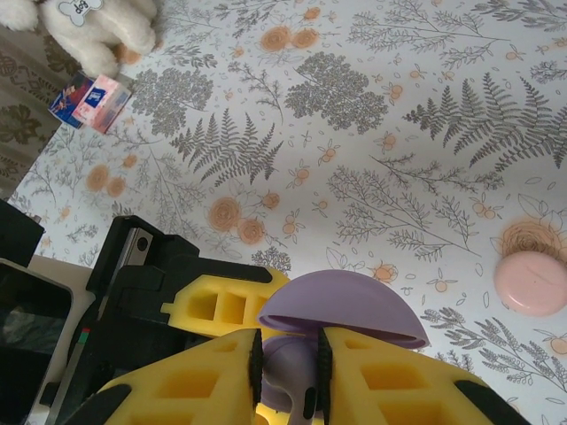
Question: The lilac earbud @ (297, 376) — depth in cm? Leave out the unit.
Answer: 8.9

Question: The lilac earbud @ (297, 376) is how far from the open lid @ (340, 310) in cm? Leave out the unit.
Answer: 2.0

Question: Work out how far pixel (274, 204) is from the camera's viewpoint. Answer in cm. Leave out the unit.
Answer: 37.2

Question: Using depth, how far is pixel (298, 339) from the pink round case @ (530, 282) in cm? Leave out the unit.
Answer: 24.3

